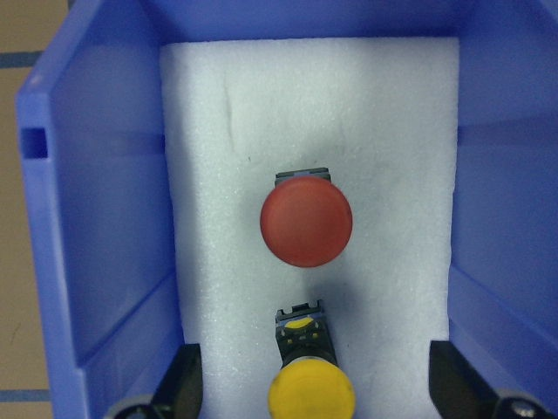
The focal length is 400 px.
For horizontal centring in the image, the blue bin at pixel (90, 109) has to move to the right.
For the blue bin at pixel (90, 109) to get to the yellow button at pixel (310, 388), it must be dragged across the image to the right.
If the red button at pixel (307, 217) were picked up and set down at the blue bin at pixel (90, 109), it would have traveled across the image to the left.
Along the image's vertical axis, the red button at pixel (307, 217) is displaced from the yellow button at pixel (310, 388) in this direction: up.
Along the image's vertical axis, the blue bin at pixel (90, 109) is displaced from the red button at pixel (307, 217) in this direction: up.
